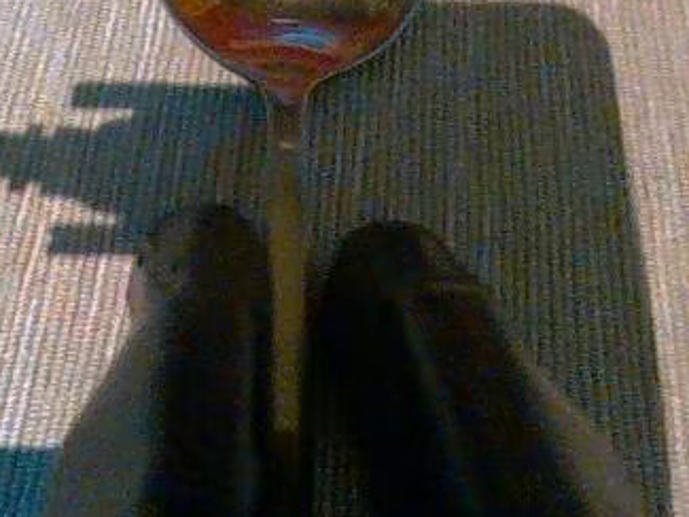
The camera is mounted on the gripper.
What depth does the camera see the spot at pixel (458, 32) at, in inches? 4.5 in
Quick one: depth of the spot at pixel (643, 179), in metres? 0.110 m
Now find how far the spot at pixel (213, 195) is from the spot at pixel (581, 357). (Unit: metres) 0.045 m
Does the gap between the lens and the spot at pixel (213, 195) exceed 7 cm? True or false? True
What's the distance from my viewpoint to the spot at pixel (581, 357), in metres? 0.100 m
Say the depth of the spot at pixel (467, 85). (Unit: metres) 0.112 m
